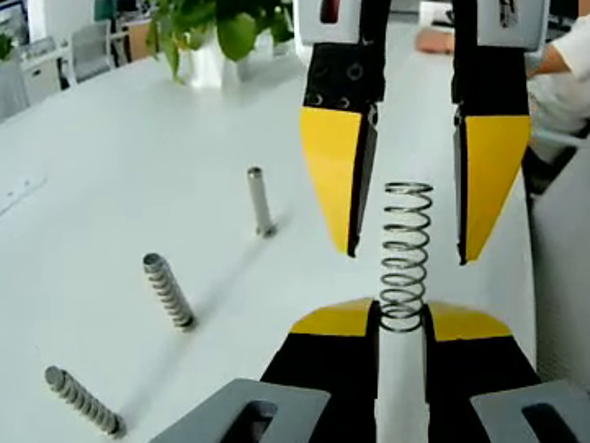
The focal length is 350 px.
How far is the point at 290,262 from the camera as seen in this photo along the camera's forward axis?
259 mm

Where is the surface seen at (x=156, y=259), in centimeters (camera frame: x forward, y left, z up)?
(18.7, 8.0, -2.4)

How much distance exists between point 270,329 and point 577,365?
0.19 metres

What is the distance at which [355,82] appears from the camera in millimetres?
98

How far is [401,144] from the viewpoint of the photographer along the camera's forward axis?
15.46 inches

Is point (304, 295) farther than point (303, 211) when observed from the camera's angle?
No

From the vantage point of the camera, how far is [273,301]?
23.0 cm

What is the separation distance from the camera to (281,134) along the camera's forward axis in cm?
44.3

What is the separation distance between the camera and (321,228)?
287 millimetres

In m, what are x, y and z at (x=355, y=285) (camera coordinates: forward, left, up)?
(0.233, -0.040, -0.044)

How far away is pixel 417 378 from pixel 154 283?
15.5 cm

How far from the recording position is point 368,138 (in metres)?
0.10

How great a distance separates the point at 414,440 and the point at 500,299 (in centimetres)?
11.4

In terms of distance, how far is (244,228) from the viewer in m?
0.30

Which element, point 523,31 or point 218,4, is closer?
point 523,31

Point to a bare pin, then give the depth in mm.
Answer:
(259,200), 266 mm

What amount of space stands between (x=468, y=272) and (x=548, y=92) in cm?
90.0

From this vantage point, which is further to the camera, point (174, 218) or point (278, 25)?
point (278, 25)
